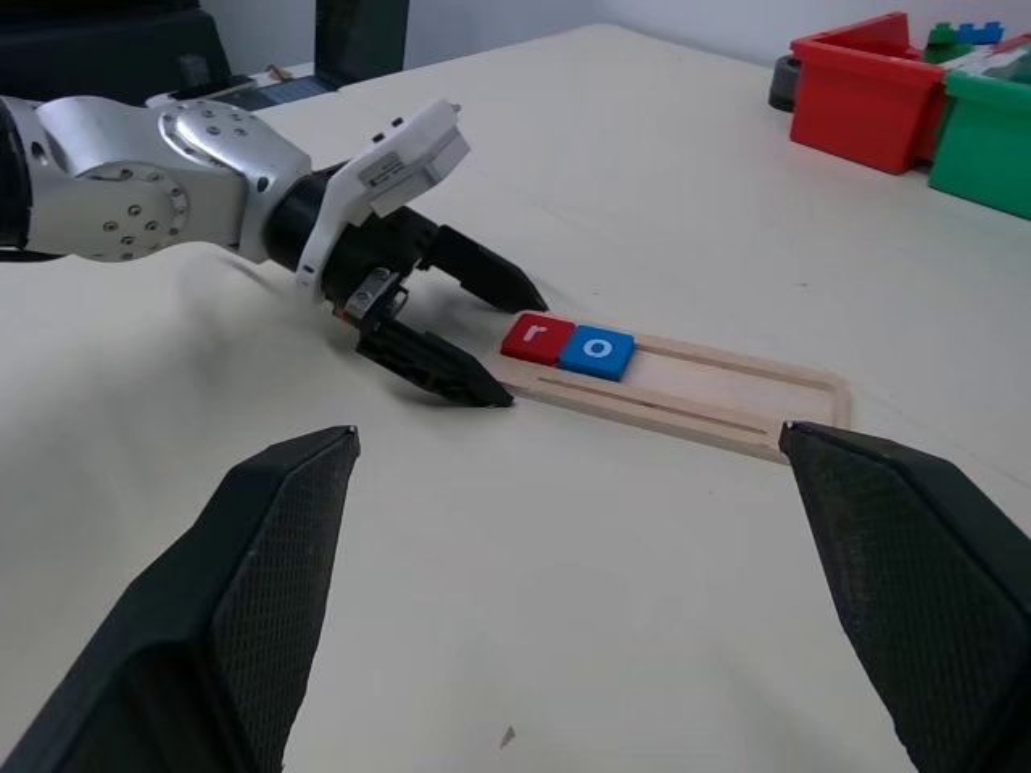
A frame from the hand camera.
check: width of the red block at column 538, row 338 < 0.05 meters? yes
